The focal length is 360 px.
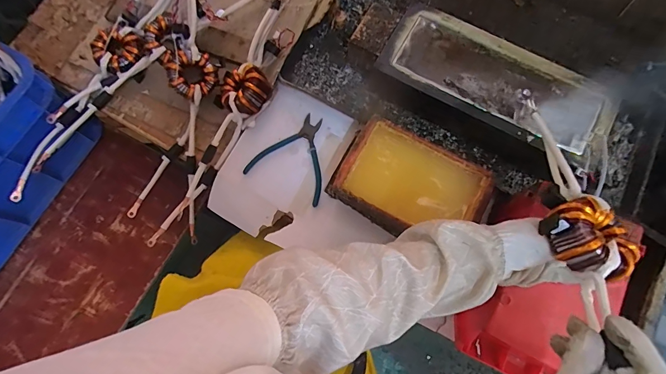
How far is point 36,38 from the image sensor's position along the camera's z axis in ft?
2.163

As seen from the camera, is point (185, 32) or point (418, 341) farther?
point (418, 341)

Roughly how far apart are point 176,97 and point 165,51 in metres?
0.076

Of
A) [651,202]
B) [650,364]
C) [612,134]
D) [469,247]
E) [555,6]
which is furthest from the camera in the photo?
[555,6]

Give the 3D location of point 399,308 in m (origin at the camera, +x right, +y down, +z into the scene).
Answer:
(0.066, 0.120, 0.357)

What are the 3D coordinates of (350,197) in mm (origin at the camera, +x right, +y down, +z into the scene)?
(24, 14, 504)

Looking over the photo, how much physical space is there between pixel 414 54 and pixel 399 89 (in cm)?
7.4

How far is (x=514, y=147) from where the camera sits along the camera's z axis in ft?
1.885

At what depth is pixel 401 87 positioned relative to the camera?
0.608 m

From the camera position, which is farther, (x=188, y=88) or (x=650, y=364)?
(x=188, y=88)

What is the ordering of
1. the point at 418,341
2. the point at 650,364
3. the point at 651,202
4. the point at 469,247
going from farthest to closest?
1. the point at 418,341
2. the point at 651,202
3. the point at 469,247
4. the point at 650,364

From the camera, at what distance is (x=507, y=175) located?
1.906 feet

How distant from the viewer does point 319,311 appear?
0.295m

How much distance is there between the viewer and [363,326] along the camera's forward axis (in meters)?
0.321

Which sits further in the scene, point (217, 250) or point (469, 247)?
point (217, 250)

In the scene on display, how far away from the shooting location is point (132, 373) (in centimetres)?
19.1

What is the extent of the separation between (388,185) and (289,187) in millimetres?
154

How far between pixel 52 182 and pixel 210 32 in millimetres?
401

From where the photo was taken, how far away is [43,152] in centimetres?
56.0

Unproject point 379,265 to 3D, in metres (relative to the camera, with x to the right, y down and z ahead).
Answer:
(0.045, 0.075, 0.348)

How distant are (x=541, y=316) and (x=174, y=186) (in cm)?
60.1

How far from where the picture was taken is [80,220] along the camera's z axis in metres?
0.675

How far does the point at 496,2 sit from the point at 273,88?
1.466 feet
